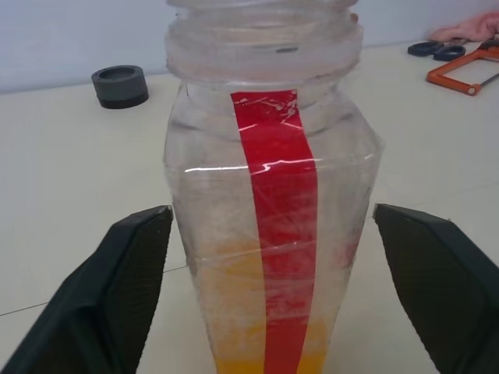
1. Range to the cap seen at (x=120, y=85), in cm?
~39.2 centimetres
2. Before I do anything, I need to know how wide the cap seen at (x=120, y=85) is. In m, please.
~0.063 metres
